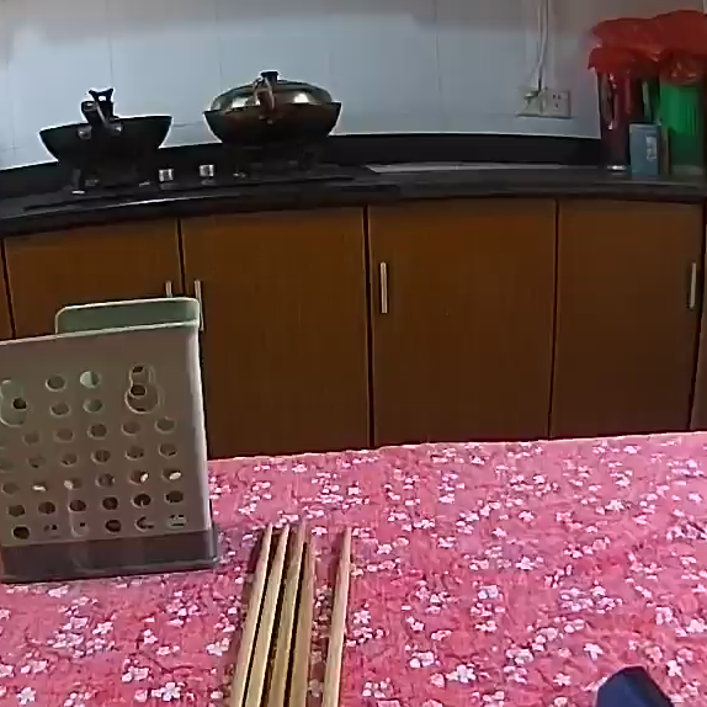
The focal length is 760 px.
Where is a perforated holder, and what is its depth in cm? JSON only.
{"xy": [86, 432], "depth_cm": 38.7}
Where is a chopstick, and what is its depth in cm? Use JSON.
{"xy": [258, 583], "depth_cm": 39.9}
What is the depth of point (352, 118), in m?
1.904
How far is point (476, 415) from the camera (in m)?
1.657
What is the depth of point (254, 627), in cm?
36.3
